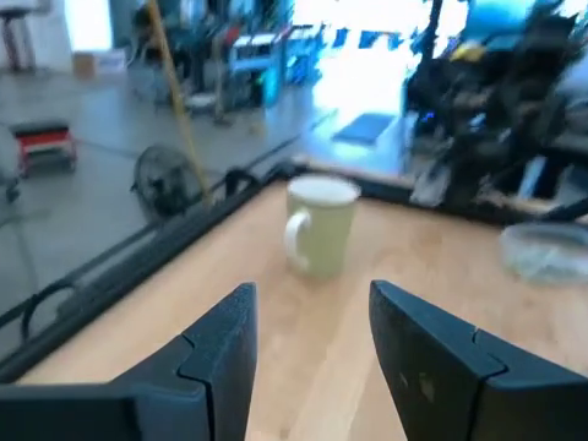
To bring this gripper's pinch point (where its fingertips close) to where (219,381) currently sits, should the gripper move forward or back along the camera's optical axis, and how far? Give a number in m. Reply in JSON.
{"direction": "back", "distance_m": 0.047}

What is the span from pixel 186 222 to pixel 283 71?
481.5cm

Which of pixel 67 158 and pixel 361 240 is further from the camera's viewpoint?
pixel 67 158

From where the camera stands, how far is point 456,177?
0.736m

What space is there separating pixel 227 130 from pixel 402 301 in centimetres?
431.2

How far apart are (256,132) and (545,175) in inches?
133.05

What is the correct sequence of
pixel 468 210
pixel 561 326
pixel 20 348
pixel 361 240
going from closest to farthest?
1. pixel 20 348
2. pixel 561 326
3. pixel 361 240
4. pixel 468 210

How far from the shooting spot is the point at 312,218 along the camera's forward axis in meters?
0.493

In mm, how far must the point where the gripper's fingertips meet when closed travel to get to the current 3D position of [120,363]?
357

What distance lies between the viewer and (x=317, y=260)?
0.526 meters

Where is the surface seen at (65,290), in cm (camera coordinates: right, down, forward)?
(-87.7, 27.0, 146.8)

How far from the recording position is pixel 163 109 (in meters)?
4.796

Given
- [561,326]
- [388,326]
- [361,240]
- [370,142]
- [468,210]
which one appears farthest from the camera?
[370,142]

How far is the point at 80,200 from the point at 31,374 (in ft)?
8.192

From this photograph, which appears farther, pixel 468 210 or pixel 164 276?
pixel 468 210

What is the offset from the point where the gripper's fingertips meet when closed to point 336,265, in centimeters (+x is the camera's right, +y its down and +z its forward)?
(5.2, 4.1, 43.5)

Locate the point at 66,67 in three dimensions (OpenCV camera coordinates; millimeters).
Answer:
(-3091, -2073, 5219)

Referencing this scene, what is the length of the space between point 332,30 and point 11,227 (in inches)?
158.93

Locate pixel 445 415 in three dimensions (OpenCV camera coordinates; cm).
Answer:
(2.6, 3.4, 7.0)

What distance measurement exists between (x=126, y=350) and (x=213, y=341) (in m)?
0.388

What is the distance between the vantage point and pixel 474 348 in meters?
0.069

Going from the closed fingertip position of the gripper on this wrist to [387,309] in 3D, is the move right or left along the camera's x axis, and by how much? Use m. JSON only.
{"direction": "right", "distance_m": 0.017}

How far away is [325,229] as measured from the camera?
1.644 feet

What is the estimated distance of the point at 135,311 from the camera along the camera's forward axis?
18.04 inches

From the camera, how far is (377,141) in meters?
4.108

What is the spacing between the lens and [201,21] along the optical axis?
443.0 cm

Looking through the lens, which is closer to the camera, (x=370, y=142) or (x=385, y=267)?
(x=385, y=267)
